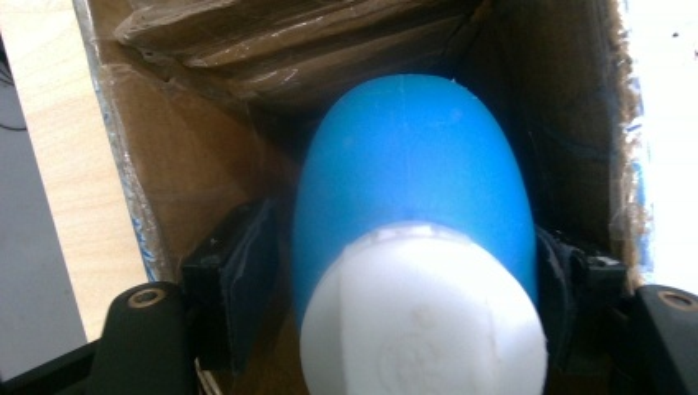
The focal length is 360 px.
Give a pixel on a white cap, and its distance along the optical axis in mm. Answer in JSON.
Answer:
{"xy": [420, 321], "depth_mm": 57}

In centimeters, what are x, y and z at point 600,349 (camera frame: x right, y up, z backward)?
(4.8, -2.9, -6.7)

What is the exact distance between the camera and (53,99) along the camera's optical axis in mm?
279

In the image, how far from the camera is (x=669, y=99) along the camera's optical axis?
0.216 m

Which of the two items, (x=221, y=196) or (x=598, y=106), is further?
(x=221, y=196)

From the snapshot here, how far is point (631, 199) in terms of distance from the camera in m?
0.067

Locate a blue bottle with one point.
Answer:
(412,181)

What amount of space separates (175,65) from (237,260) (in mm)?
67

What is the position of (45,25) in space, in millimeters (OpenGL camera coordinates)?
(-236, 134, -275)

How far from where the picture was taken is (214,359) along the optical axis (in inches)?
2.70

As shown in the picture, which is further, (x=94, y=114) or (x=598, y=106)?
(x=94, y=114)

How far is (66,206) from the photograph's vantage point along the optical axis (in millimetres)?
286

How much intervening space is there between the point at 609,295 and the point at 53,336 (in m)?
1.382

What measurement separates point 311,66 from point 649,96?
21.4cm

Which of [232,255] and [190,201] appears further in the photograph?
[190,201]

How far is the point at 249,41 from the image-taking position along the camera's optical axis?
10.5 centimetres

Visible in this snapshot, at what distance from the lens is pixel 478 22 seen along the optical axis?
0.391ft

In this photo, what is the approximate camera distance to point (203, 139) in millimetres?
109

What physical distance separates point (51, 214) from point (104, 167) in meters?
0.065
